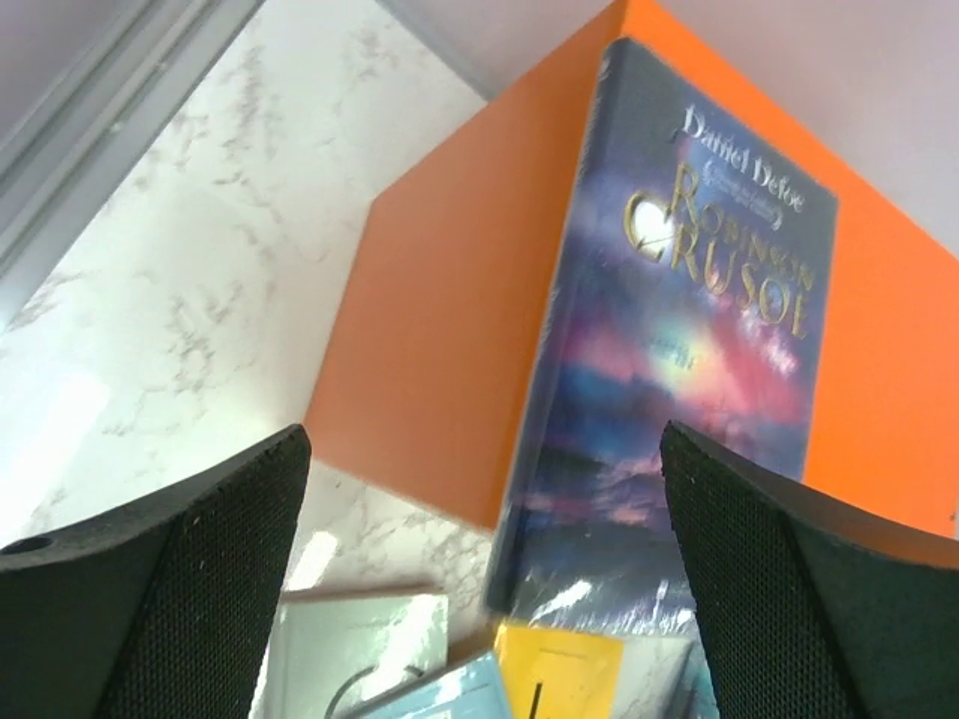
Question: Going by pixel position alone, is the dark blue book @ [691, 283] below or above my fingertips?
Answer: above

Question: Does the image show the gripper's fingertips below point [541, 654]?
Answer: no

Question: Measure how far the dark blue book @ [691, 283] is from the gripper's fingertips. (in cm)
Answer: 12.8

